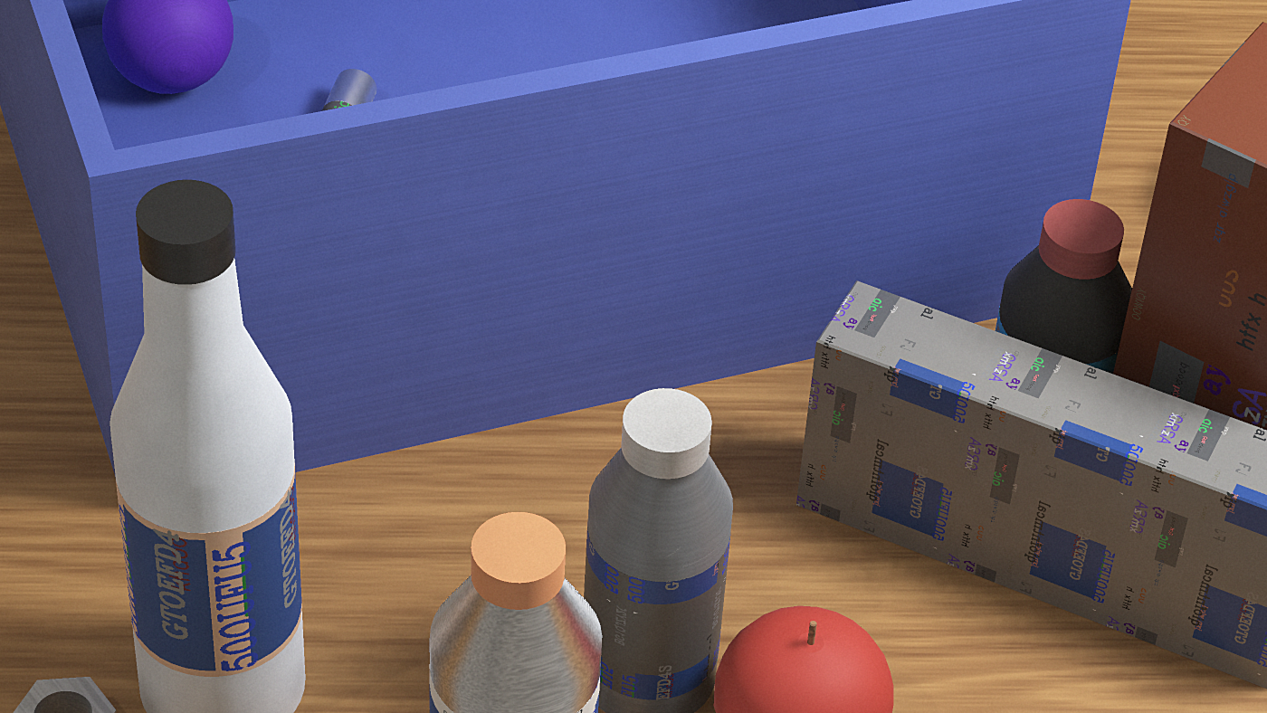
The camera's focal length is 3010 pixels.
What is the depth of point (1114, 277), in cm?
112.5
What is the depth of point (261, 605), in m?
1.031
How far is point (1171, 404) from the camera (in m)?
1.091
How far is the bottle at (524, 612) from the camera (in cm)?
97.8
